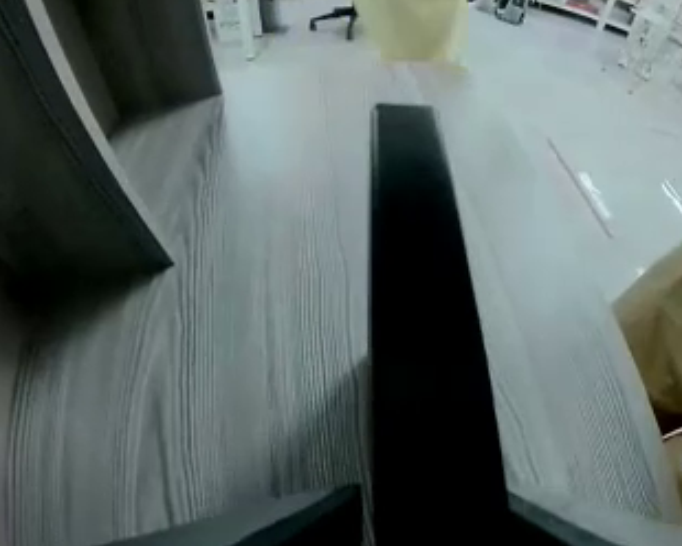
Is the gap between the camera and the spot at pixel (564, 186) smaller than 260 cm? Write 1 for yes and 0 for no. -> 1
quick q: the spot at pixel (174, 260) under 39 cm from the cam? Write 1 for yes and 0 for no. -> 1
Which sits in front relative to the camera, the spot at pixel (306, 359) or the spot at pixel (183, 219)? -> the spot at pixel (306, 359)
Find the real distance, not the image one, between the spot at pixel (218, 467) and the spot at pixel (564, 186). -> approximately 194.0 cm
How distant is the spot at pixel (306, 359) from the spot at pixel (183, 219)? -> approximately 15.1 cm
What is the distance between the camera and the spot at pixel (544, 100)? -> approximately 204.8 cm
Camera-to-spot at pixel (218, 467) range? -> approximately 14.9 cm
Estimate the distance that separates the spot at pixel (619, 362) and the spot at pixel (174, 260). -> approximately 30.3 cm
